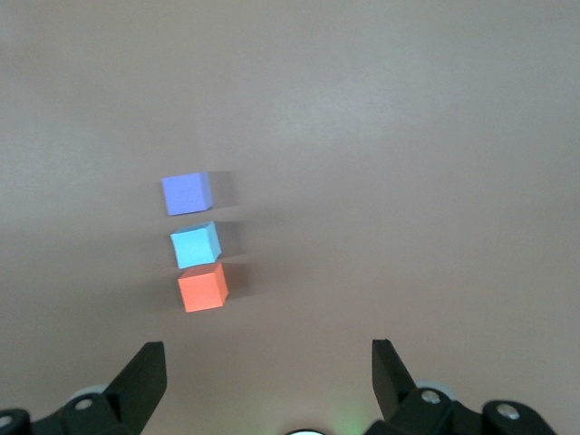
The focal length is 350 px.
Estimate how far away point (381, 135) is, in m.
0.601
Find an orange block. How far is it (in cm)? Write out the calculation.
Pixel: (202, 283)
Edge pixels: (181, 292), (226, 282)
Size in pixels = √((226 - 181)² + (292 - 282)²) = 46 px
Actual size ≈ 7.8 cm
Depth = focal length × actual size / size in pixels = 350 × 7.8 / 46 = 59.3 cm
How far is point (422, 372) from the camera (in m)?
0.682
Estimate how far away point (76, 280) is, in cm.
63.9
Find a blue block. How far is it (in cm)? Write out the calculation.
Pixel: (188, 192)
Edge pixels: (184, 175), (190, 212)
Size in pixels = √((190 - 184)² + (212 - 175)²) = 37 px
Actual size ≈ 5.9 cm
Depth = focal length × actual size / size in pixels = 350 × 5.9 / 37 = 55.8 cm
